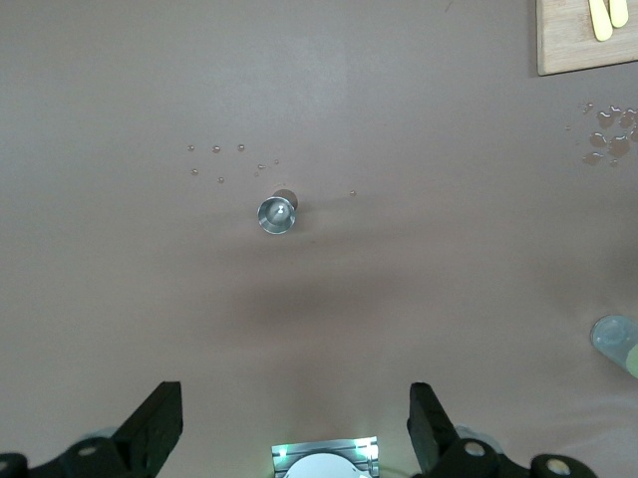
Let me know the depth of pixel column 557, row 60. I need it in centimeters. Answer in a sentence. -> The distance from the camera to pixel column 557, row 60 comes out to 54.0 cm.
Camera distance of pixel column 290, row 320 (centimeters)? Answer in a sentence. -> From the lens, pixel column 290, row 320 is about 64.9 cm away.
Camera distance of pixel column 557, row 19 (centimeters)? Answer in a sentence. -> Along the camera's viewing axis, pixel column 557, row 19 is 52.7 cm out.
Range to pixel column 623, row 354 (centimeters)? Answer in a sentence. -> From the viewpoint of this photo, pixel column 623, row 354 is 60.9 cm away.
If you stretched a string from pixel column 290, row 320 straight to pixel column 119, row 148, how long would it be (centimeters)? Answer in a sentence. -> Measured point to point, pixel column 290, row 320 and pixel column 119, row 148 are 37.6 cm apart.
